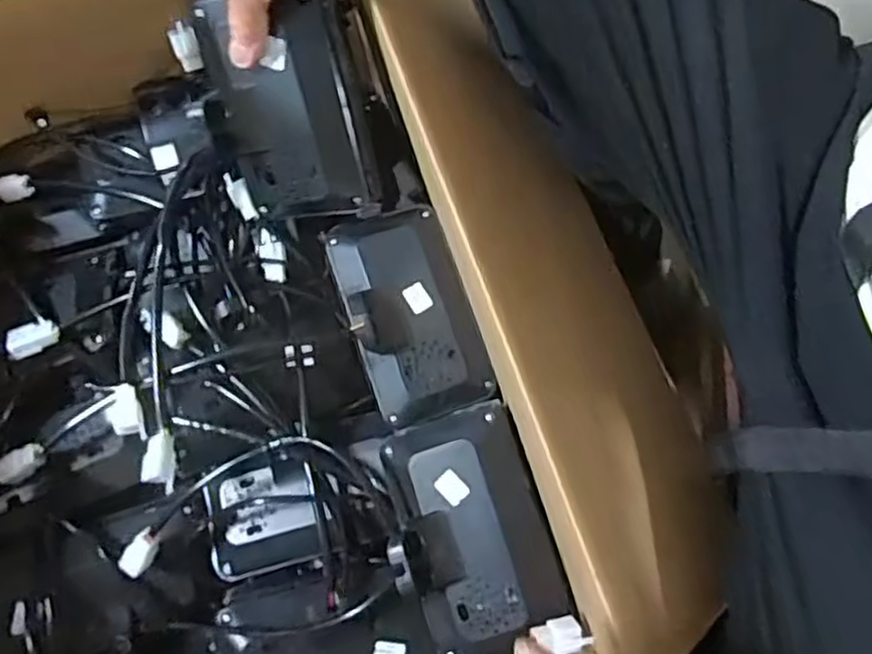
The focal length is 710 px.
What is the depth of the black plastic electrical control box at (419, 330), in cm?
53.9
